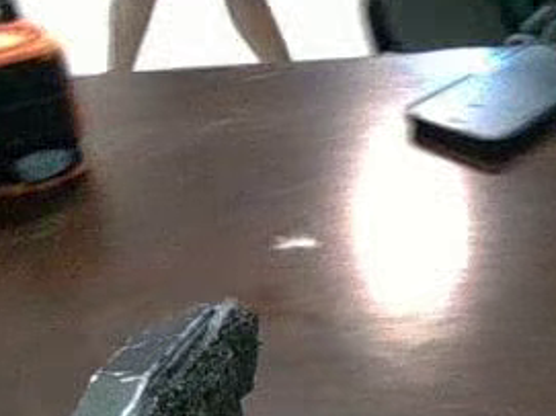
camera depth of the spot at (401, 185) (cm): 50
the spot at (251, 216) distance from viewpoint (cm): 49
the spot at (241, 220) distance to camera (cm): 48
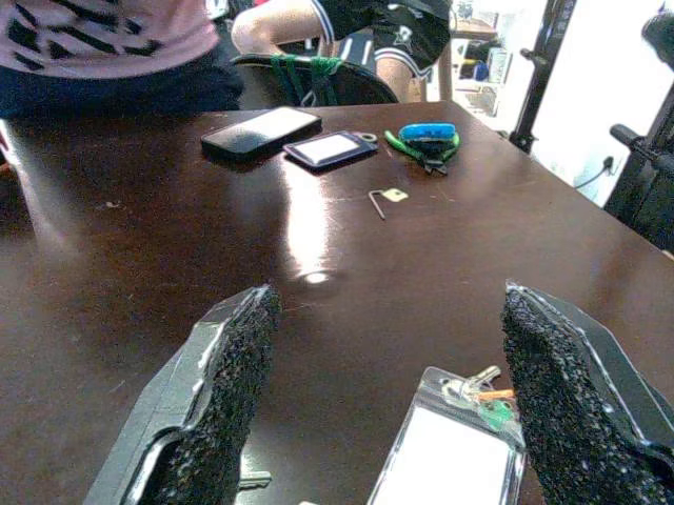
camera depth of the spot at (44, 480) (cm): 21
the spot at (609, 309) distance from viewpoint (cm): 33
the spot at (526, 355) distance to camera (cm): 9
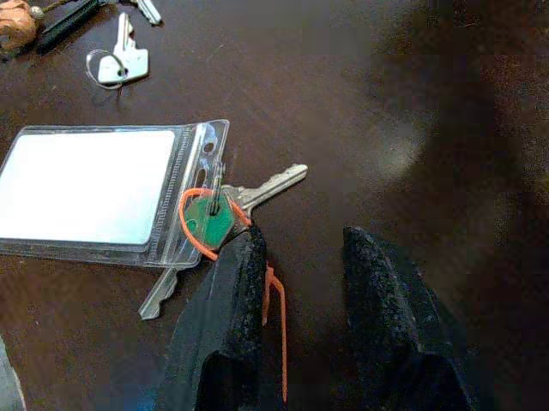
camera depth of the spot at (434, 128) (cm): 13
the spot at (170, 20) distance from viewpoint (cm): 19
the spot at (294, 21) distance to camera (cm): 17
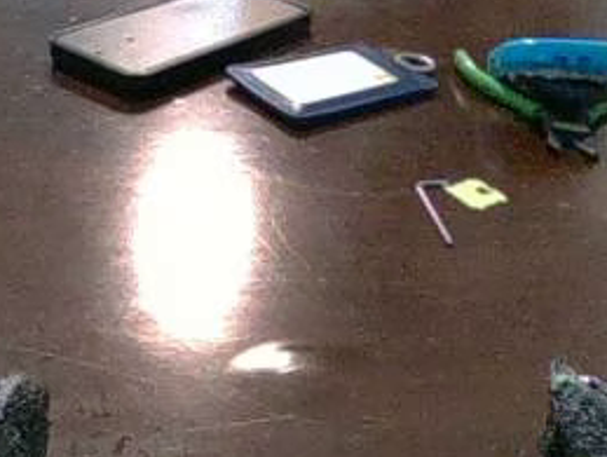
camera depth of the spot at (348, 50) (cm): 60
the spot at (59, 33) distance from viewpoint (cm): 56
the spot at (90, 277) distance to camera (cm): 38
